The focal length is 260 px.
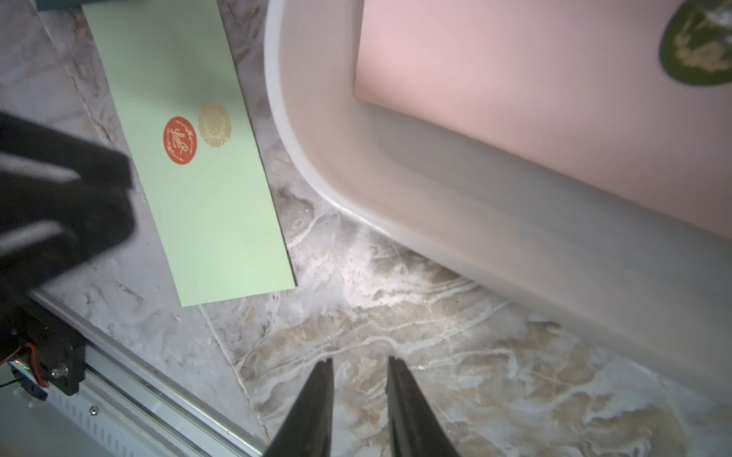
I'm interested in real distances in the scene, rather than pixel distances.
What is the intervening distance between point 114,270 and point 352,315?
22.3 cm

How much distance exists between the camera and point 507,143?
0.121 m

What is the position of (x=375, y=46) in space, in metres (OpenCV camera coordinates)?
(0.007, -0.085, 0.129)

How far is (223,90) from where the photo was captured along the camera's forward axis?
0.537 ft

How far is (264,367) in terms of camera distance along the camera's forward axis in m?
0.194

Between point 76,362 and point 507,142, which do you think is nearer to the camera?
point 507,142

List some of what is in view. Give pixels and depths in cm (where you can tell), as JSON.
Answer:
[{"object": "metal rail", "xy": [158, 404], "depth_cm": 24.1}, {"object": "white storage box", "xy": [316, 138]}, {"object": "light green envelope", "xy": [205, 190], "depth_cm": 18.2}]

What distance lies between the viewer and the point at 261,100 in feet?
0.513

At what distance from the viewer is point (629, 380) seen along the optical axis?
0.410ft

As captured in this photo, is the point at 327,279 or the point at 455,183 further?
the point at 327,279

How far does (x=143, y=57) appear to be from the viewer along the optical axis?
0.177 m

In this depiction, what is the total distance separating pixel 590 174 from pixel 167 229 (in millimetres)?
267

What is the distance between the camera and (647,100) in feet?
0.327

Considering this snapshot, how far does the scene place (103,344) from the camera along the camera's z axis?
0.251 m

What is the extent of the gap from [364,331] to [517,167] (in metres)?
0.122

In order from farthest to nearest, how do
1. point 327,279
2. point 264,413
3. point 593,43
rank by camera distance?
point 264,413, point 327,279, point 593,43

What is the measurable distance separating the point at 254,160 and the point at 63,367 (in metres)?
0.302

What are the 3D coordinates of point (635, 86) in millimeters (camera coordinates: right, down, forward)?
(107, -51, 100)
